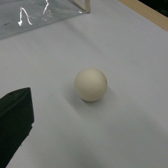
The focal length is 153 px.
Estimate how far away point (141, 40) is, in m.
0.284
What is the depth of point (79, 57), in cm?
23.8
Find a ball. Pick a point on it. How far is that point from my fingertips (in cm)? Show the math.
Where the fingertips would meet: at (105, 92), depth: about 11.2 cm
Ball: at (91, 85), depth: about 16.7 cm
Ahead = object depth - fingertip depth = 16.7 - 11.2 = 5.5 cm
Right of the fingertips: about -1.1 cm
Down from the fingertips: about -0.5 cm
Straight-line distance = sqrt(ahead^2 + right^2 + down^2) = sqrt(5.5^2 + (-1.1)^2 + (-0.5)^2) = 5.6 cm
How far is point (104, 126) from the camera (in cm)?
17.6
